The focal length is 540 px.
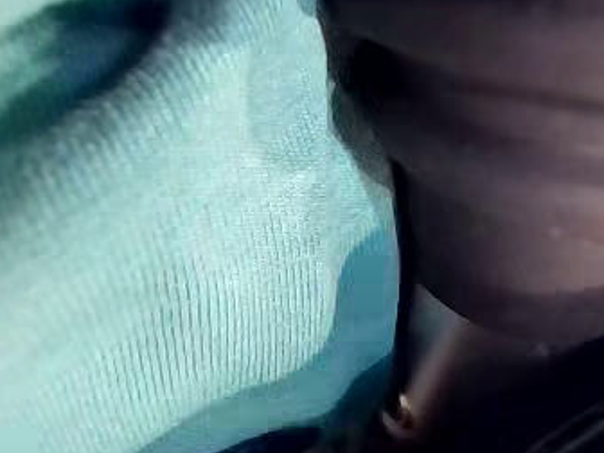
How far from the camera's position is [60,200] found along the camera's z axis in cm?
4.3

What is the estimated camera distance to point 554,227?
0.07 metres

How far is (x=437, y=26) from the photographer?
0.06 m

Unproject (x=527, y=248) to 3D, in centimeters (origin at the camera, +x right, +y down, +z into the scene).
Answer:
(2.6, 0.2, 6.4)

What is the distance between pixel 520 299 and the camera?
0.06m

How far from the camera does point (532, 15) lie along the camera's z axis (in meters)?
0.06

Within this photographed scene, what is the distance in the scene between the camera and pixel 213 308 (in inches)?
2.45

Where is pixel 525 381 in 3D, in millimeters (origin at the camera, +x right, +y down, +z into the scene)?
(28, 20, 72)

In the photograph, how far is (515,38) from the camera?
6.3cm

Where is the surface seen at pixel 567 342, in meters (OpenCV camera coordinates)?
(0.030, 0.013, 0.065)

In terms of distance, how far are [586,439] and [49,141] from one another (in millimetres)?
63

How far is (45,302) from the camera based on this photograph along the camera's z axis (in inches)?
1.85

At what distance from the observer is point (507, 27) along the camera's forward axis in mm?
63

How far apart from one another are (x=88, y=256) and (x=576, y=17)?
6.0cm
